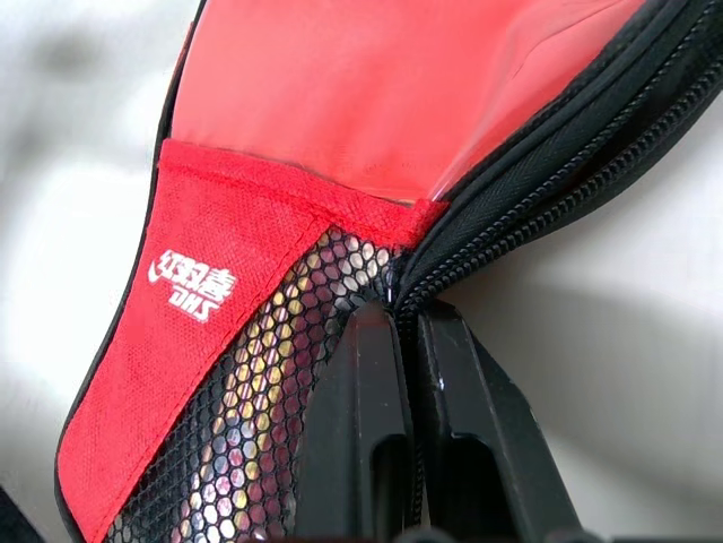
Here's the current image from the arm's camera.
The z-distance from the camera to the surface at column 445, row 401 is 65 mm.
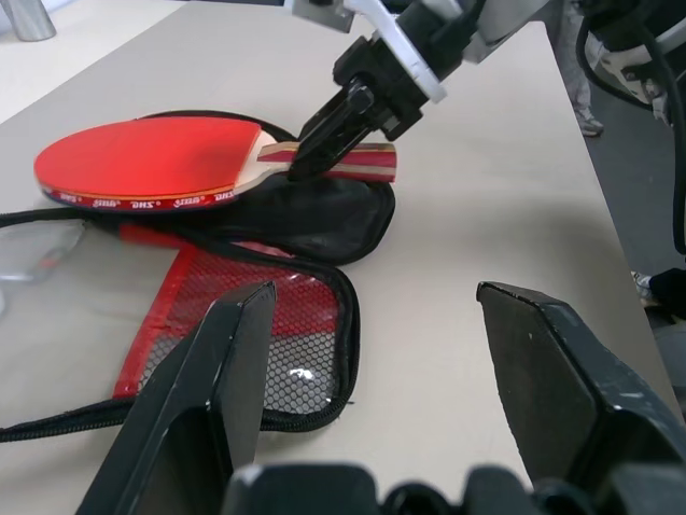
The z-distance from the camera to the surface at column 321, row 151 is 276 mm.
